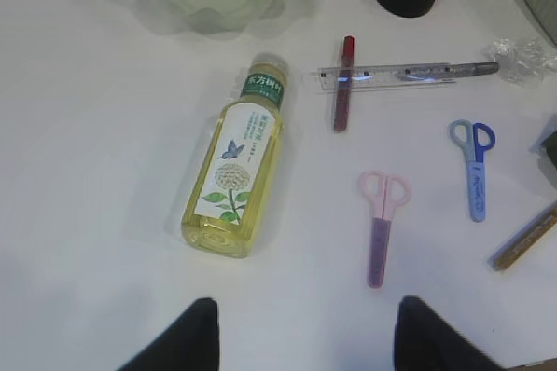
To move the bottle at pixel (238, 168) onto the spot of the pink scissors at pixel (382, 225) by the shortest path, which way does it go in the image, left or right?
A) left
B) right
B)
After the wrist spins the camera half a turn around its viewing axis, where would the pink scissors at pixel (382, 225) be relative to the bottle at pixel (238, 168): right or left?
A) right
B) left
B)
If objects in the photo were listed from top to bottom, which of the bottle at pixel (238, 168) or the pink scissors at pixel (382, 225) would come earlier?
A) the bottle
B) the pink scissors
A)
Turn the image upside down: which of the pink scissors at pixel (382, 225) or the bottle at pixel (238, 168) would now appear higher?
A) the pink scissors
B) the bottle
A)
